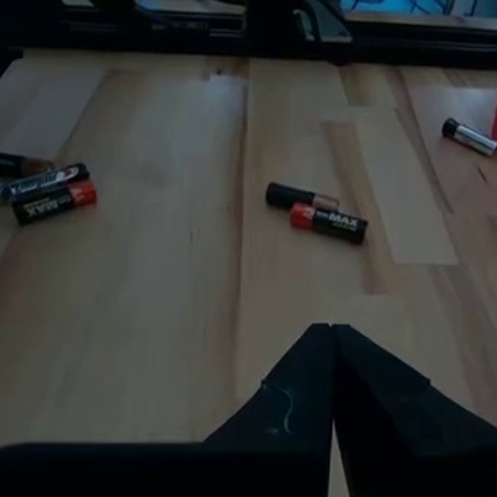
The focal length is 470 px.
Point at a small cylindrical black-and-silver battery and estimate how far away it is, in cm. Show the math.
Location: (462, 133)
Edges: (443, 124), (495, 150)
Span in pixels = √((495 − 443)² + (150 − 124)²) = 58 px
True span ≈ 4.8 cm
Depth = focal length × true span / span in pixels = 470 × 4.8 / 58 = 38.9 cm
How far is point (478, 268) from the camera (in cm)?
28.8
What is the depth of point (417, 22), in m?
0.55
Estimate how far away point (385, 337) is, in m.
0.24
